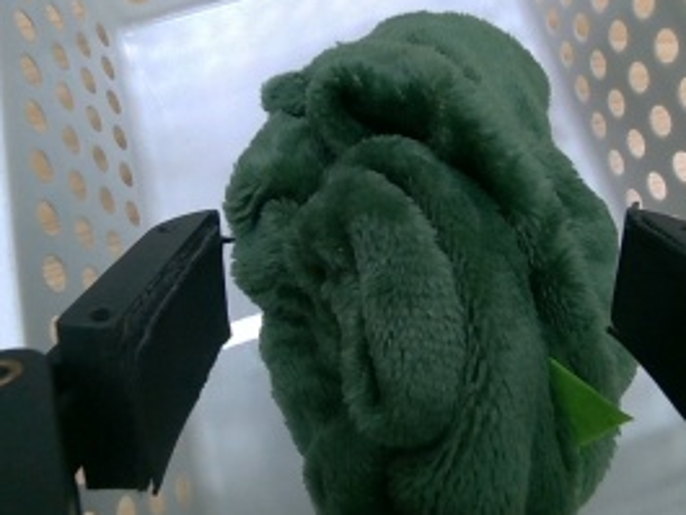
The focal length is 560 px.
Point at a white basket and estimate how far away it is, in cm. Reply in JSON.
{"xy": [143, 3], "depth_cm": 20.8}
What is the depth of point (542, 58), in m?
0.21
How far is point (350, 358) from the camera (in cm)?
9.6
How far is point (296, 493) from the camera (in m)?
0.17
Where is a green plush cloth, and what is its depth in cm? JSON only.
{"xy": [425, 252], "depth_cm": 9.4}
